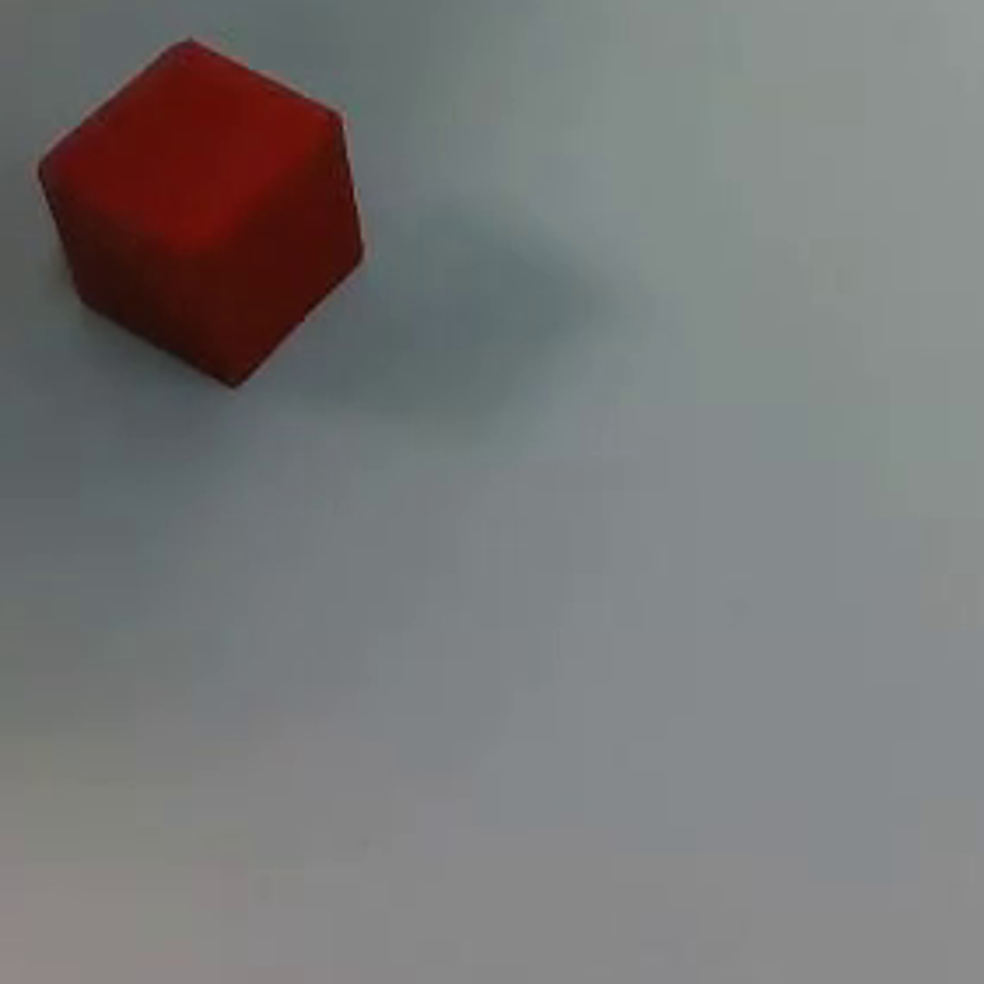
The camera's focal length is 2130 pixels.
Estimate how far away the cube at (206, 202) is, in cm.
49.4
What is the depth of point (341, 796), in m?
0.427
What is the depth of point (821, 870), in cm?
41.2
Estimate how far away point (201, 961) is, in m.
0.405
